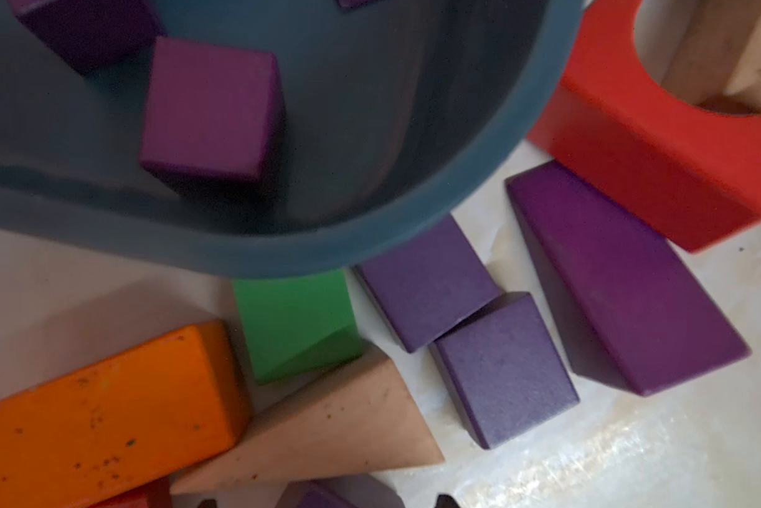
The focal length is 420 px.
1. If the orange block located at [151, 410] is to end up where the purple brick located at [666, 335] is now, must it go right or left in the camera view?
right
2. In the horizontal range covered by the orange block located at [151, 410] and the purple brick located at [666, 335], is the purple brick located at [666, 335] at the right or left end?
right
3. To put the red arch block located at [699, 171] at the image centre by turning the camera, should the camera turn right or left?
right
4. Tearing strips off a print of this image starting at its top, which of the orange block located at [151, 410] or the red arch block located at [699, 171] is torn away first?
the red arch block
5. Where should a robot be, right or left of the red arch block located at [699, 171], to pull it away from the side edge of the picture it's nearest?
left
